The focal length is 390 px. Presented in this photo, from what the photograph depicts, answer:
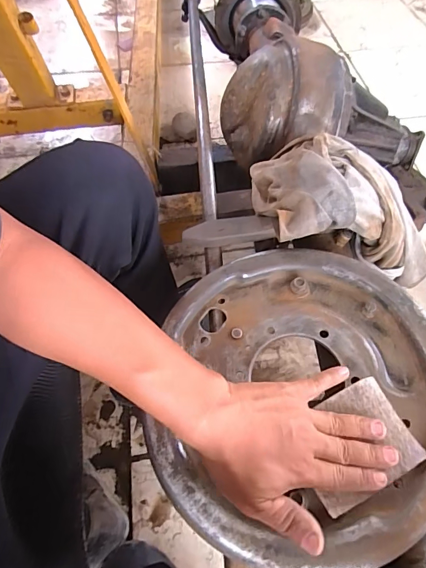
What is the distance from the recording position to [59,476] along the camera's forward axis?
47.9 cm

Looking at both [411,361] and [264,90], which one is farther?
[264,90]

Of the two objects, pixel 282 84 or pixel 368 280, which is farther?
pixel 282 84

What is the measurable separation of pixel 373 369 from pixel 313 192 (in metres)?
0.200

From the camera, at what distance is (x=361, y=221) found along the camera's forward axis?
43.9 centimetres

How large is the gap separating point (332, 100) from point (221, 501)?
541 mm

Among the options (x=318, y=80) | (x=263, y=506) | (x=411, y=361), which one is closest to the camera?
(x=263, y=506)

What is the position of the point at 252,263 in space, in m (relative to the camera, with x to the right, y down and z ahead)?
(0.047, -0.025, 0.455)

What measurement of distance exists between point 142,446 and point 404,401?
483 mm

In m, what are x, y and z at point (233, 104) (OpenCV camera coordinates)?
(0.036, -0.305, 0.639)

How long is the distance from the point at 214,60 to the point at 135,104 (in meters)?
0.519

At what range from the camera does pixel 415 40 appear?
1232mm

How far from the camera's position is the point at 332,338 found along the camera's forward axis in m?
0.406

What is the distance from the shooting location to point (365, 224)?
0.443 metres

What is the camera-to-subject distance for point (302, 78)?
543mm

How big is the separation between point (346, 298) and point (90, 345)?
0.274 meters

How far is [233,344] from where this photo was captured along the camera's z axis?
42.1 cm

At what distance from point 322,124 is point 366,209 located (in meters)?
0.205

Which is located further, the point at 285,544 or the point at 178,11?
the point at 178,11

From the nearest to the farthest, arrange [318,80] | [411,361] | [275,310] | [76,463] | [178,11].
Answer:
[411,361] < [275,310] < [76,463] < [318,80] < [178,11]

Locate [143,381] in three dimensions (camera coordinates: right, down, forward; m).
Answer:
(-0.051, 0.072, 0.303)

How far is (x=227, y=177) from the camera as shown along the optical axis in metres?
0.826

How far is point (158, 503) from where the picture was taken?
2.169 feet
